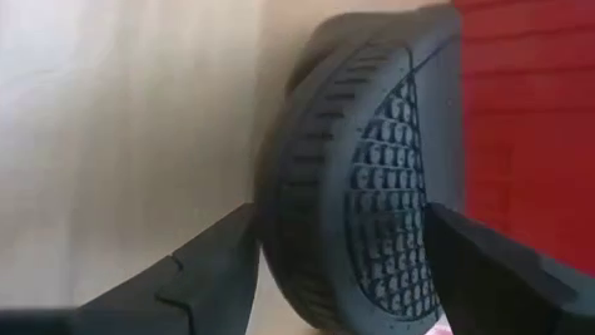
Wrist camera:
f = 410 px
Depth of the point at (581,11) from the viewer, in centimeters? 30.3 centimeters
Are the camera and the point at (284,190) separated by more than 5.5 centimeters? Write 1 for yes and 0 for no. 1
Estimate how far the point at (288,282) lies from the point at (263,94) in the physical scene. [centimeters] 10.6 centimeters
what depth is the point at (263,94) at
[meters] 0.185 meters
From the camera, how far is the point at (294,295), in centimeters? 10.1 centimeters
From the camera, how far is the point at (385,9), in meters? 0.269 meters
